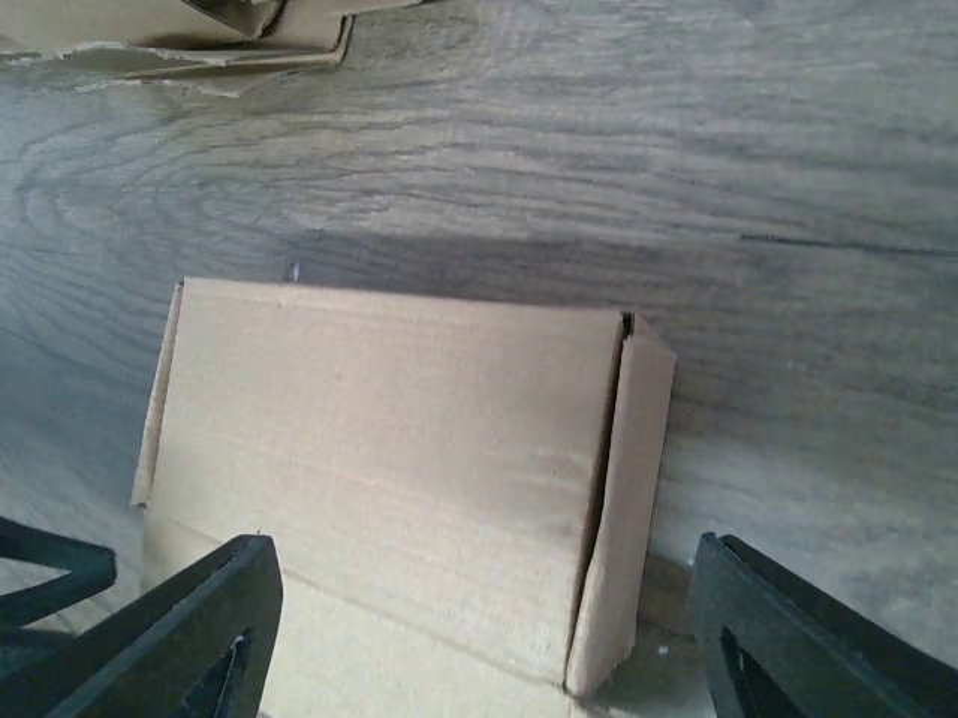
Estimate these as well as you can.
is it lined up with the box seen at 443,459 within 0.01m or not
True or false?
false

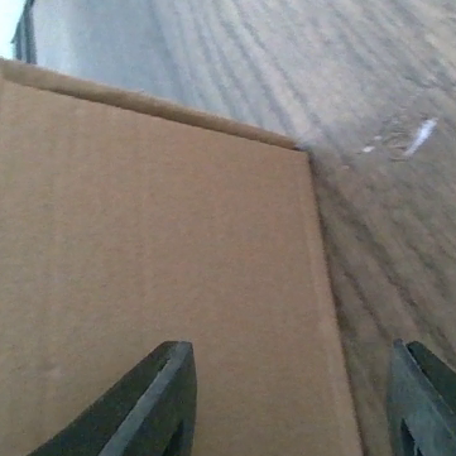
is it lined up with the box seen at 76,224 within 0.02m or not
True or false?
false

